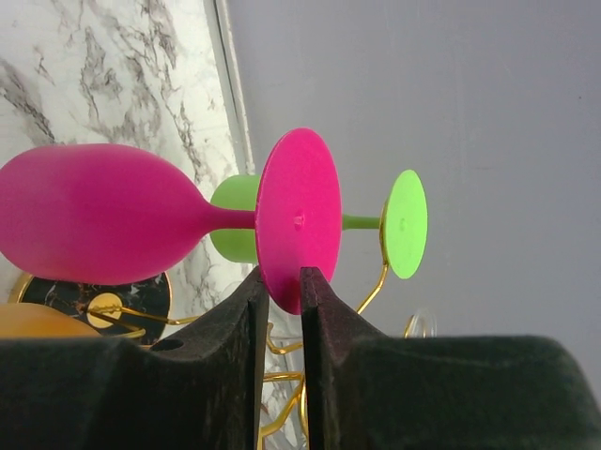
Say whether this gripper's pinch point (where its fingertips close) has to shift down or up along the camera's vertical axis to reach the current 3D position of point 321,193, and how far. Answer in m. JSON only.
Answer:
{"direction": "up", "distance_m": 0.033}

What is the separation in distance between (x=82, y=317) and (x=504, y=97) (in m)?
0.47

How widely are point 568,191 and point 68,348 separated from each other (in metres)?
0.43

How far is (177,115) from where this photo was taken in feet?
1.51

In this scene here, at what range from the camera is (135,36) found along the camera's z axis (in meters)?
0.41

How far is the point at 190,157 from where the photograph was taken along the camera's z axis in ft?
1.57

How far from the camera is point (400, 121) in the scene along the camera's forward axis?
0.43m

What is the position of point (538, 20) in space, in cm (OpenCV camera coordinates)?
(21.5, -18.8, 33.3)

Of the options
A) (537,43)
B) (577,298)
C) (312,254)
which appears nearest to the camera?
(312,254)

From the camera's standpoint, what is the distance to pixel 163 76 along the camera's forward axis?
1.457 ft

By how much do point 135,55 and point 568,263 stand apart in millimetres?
520

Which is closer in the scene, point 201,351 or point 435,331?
point 201,351

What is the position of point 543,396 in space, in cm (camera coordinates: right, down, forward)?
(2.1, 1.5, 3.1)

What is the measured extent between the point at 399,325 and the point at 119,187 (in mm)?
449

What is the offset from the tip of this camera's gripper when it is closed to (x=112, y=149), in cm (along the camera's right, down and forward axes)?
(-8.2, -5.4, 2.3)

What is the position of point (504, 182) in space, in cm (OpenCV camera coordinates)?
(21.5, -4.7, 39.0)

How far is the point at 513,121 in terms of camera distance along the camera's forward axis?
0.37 m

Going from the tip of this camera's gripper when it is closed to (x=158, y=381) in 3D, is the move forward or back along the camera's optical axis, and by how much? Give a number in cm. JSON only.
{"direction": "back", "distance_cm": 10.8}

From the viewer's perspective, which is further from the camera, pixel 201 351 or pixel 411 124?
pixel 411 124

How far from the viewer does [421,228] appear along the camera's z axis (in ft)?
0.91

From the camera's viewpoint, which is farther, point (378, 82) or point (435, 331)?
point (435, 331)

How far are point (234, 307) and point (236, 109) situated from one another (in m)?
0.49

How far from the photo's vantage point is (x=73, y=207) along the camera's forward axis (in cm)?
15.9

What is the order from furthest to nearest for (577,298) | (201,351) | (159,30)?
(159,30), (577,298), (201,351)

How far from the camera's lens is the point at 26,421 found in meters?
0.03

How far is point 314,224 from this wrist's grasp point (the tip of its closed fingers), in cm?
2.5

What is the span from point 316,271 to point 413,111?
34.5 cm
